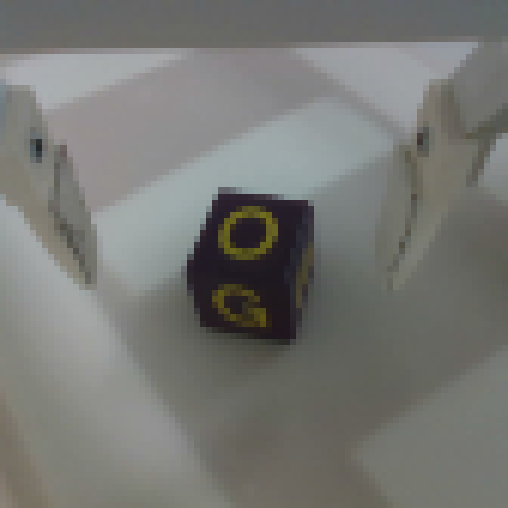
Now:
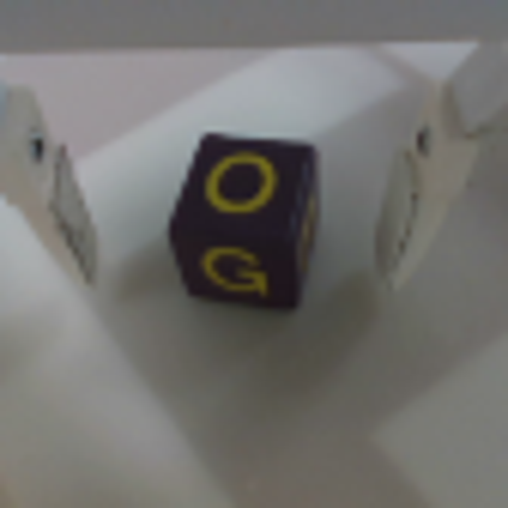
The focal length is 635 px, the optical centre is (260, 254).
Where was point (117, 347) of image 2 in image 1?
[138, 370]
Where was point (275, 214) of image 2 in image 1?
[276, 260]
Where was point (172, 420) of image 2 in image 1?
[183, 434]
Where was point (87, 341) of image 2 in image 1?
[112, 364]
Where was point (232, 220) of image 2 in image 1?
[240, 264]
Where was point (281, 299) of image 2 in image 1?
[280, 332]
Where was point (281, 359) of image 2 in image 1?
[278, 385]
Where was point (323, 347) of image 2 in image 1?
[315, 376]
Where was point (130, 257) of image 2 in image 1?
[150, 293]
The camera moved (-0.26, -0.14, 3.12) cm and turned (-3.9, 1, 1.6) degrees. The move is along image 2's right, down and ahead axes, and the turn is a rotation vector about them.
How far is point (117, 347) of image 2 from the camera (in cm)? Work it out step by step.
In image 1: (138, 370)
Lens distortion: small
Corrected for the turn = (138, 370) rotated by (3.9, -1, -1.6) degrees = (130, 330)
Shift in y = 330 − 347 = -17 px
Pixels from centre = 330 − 254 = 76 px
Depth = (focal length × move down − pixels from centre × move ahead) ÷ shift = (635 × (-0.14) − 76 × 3.12) ÷ (-17) = (-88.9 − 237.12) ÷ (-17) = -326.02 ÷ (-17) = 19.2 cm
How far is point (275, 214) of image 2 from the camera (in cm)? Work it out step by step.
In image 1: (276, 260)
Lens distortion: small
Corrected for the turn = (276, 260) rotated by (3.9, -1, -1.6) degrees = (264, 216)
Shift in x = 264 − 275 = -11 px
Pixels from centre = 264 − 260 = 4 px
Depth = (focal length × move right − pixels from centre × move ahead) ÷ shift = (635 × (-0.26) − 4 × 3.12) ÷ (-11) = (-165.1 − 12.48) ÷ (-11) = -177.58 ÷ (-11) = 16.1 cm
